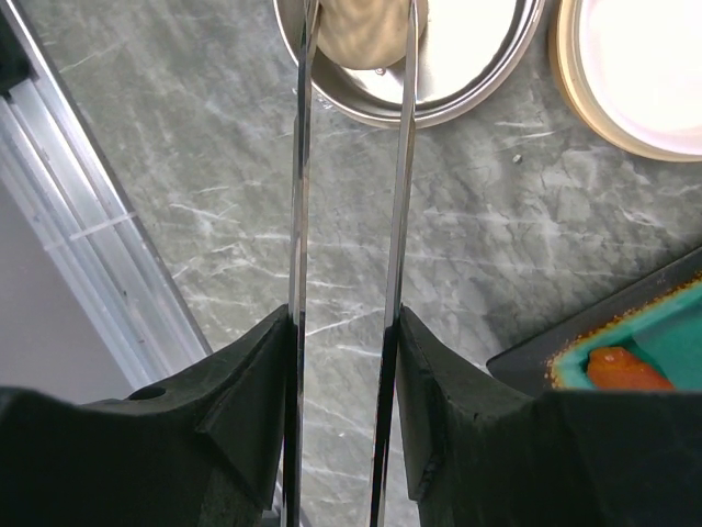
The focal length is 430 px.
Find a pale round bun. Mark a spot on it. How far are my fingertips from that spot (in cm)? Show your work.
Where the fingertips would meet: pixel (343, 315), depth ≈ 14.9 cm
Pale round bun: pixel (362, 32), depth ≈ 17.5 cm
Forward = object depth - fingertip depth = 17.5 - 14.9 = 2.6 cm
Right of the fingertips ≈ 0.7 cm
Down from the fingertips ≈ -11.2 cm
Total distance = √(forward² + right² + down²) = √(2.6² + 0.7² + (-11.2)²) = 11.5 cm
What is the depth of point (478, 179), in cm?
24.7
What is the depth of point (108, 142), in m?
0.293
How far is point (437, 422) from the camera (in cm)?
6.6
